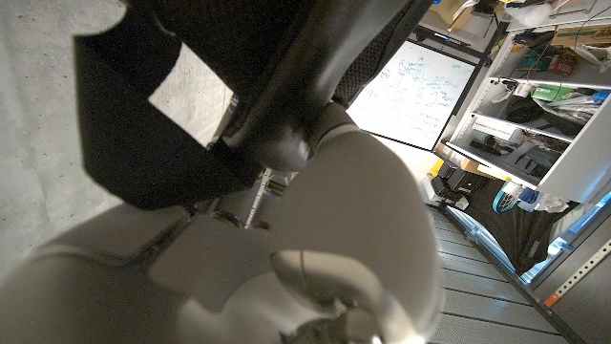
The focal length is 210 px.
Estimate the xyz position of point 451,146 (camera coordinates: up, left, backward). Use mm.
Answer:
(305, -1632, -2306)

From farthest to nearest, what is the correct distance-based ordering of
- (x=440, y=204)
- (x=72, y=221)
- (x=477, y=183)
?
(x=440, y=204), (x=477, y=183), (x=72, y=221)

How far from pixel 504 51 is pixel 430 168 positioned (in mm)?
1249

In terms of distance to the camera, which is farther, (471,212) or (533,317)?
(471,212)

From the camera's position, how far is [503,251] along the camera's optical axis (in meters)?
2.051

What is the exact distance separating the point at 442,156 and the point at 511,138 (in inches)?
23.81

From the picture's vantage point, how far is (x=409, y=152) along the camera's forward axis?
8.410 feet

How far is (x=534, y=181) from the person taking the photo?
5.219ft

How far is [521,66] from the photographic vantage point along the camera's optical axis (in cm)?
199.1

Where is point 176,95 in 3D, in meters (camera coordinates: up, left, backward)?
(0.303, 0.501, -0.846)

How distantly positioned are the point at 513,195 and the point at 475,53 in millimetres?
1210

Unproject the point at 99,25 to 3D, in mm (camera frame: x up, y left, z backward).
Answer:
(306, 441, -462)

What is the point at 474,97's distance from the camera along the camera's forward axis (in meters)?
2.210

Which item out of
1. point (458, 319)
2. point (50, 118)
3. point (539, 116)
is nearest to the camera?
point (50, 118)

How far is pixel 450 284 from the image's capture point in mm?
1684

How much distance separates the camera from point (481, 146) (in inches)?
87.16

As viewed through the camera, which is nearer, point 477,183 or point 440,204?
point 477,183

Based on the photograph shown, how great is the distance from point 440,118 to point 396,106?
1.630 ft

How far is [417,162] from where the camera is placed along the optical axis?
2.636m

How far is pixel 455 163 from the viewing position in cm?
225.3

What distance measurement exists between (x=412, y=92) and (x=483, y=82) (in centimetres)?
78.7

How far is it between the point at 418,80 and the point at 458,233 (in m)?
1.704
